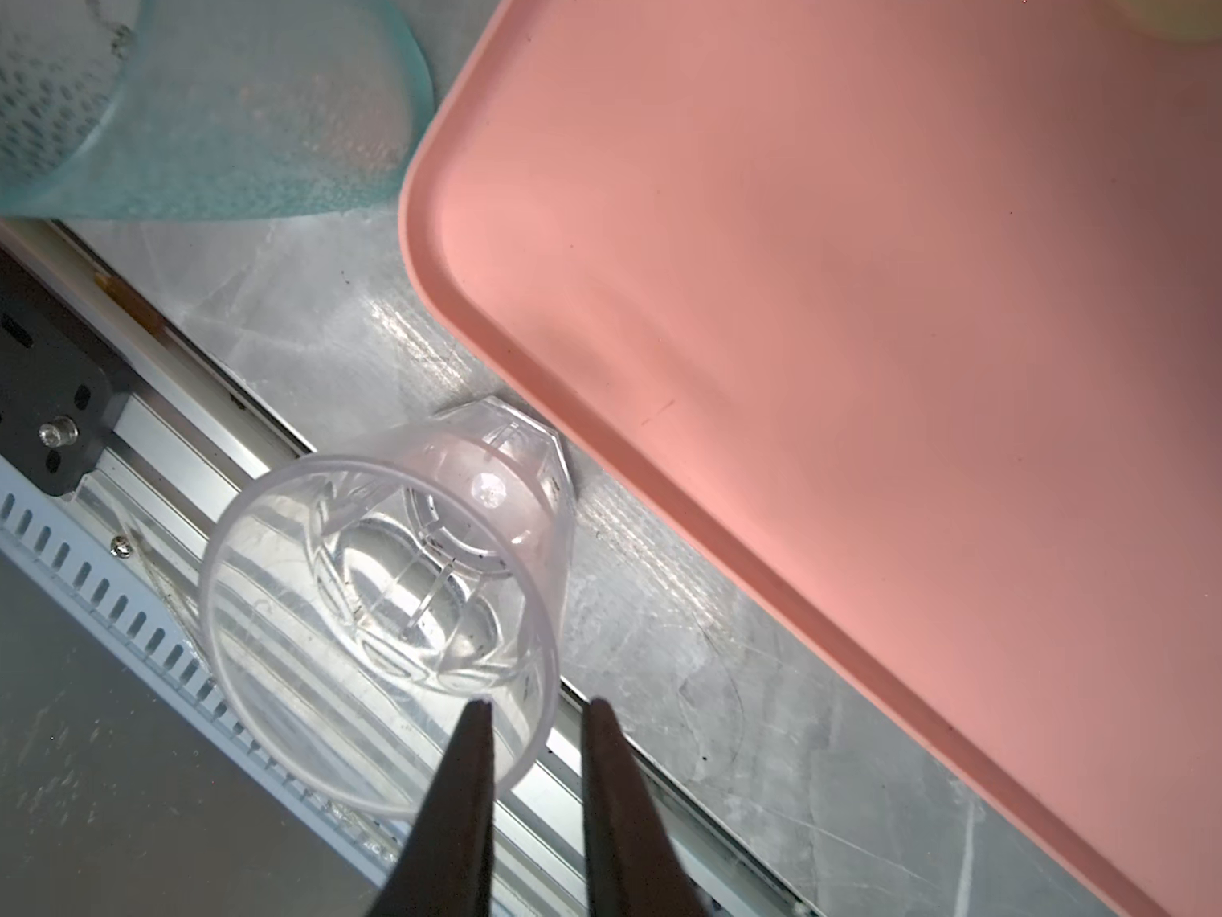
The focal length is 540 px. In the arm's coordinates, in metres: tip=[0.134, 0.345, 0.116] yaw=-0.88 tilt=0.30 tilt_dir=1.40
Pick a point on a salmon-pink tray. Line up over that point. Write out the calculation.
Salmon-pink tray: pixel (888, 245)
Where the gripper would land: (608, 504)
Offset right in the picture: about 0.078 m
Offset up in the picture: about 0.082 m
Picture right, in the arm's axes = (cos(yaw), sin(yaw)) = (cos(-0.88), sin(-0.88)) = (0.637, -0.771)
Picture up, in the arm's axes = (-sin(yaw), cos(yaw)) = (0.771, 0.637)
Move = offset right * picture right + offset up * picture up = 0.078 * (0.637, -0.771) + 0.082 * (0.771, 0.637) = (0.113, -0.008) m
New position = tip + move = (0.134, 0.345) + (0.113, -0.008) = (0.247, 0.337) m
Length of the move = sqrt(0.113^2 + (-0.008)^2) = 0.113 m
Lined up before the move (within 0.02 m)? 0.113 >= 0.02, so no
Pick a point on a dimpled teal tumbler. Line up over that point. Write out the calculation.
Dimpled teal tumbler: pixel (170, 38)
Where the gripper would land: (608, 504)
Offset right in the picture: about -0.051 m
Offset up in the picture: about 0.100 m
Picture right, in the arm's axes = (cos(yaw), sin(yaw)) = (cos(-0.88), sin(-0.88)) = (0.637, -0.771)
Picture up, in the arm's axes = (-sin(yaw), cos(yaw)) = (0.771, 0.637)
Move = offset right * picture right + offset up * picture up = -0.051 * (0.637, -0.771) + 0.100 * (0.771, 0.637) = (0.045, 0.103) m
New position = tip + move = (0.134, 0.345) + (0.045, 0.103) = (0.179, 0.448) m
Length of the move = sqrt(0.045^2 + 0.103^2) = 0.112 m
Lined up before the move (within 0.02 m)? 0.112 >= 0.02, so no
